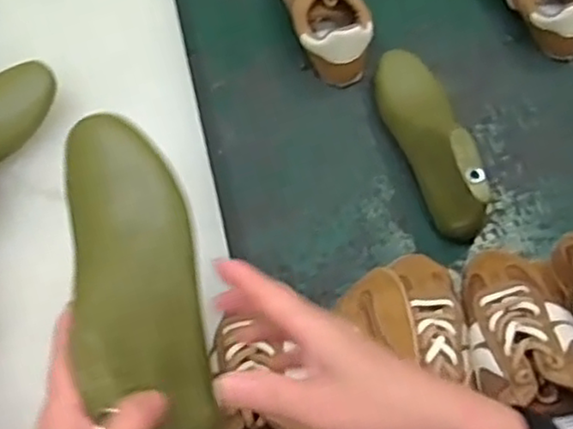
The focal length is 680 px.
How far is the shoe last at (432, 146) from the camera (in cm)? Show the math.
Opposite edges: (387, 51), (476, 237)
Actual size ≈ 21.5 cm
Size in pixels = √((476 - 387)² + (237 - 51)²) = 206 px
Depth = focal length · actual size / size in pixels = 680 · 21.5 / 206 = 71.0 cm
